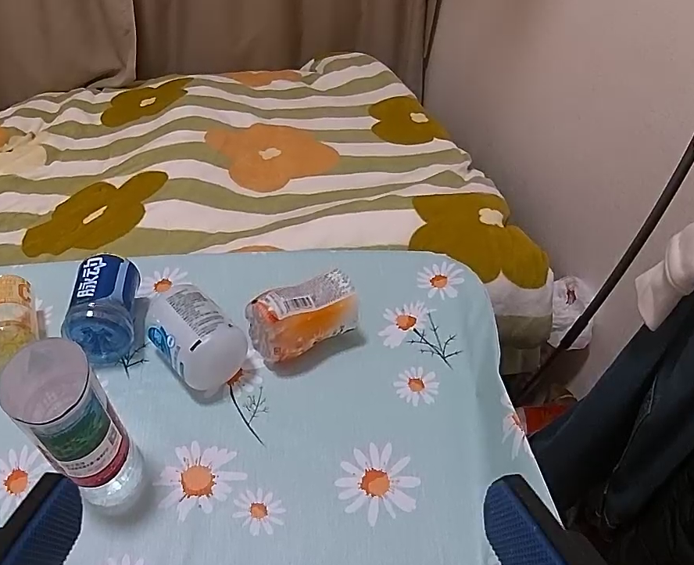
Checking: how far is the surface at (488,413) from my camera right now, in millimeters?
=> 371
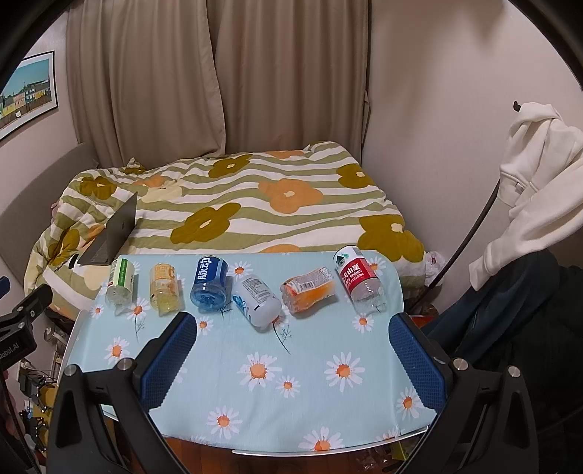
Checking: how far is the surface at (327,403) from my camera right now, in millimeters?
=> 266
